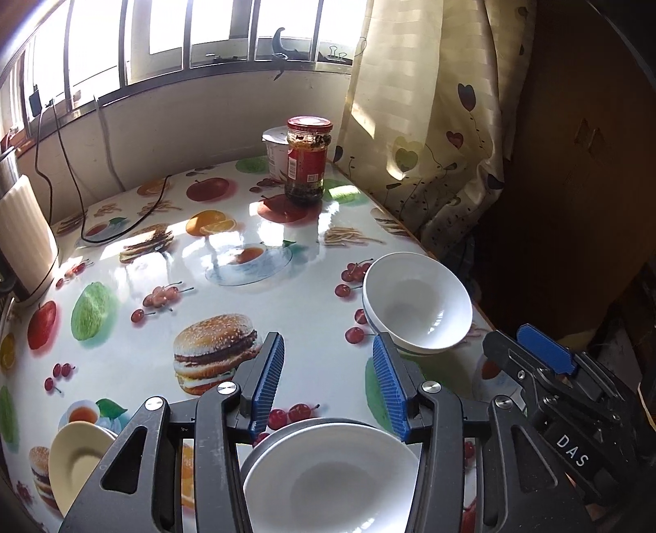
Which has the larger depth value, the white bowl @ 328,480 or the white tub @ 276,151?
the white tub
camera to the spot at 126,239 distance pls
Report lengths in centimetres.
30.2cm
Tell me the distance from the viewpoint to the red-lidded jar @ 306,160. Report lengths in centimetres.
33.4cm
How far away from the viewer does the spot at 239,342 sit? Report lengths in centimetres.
23.1cm
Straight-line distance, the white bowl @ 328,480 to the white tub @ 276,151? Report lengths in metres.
0.440m
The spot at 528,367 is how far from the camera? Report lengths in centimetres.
9.9cm
